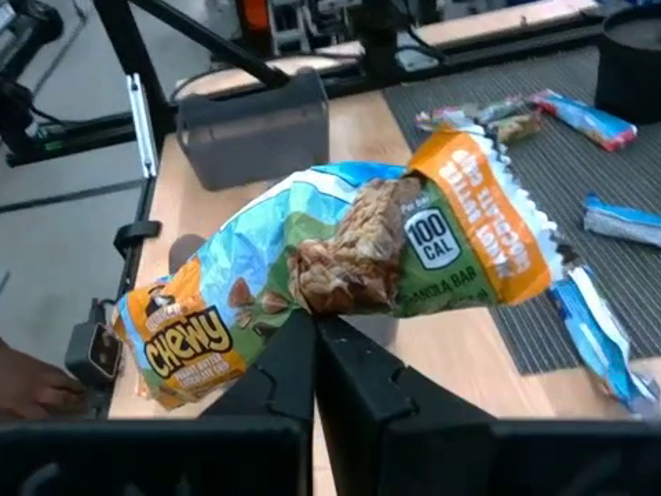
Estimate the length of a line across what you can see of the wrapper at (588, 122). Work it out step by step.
Actual size ≈ 14.1 cm
Endpoints: (530, 96), (629, 141)
Apparent size = √((629 − 530)² + (141 − 96)²) = 109 px
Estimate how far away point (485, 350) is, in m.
0.392
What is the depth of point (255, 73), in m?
0.708
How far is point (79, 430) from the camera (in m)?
0.035
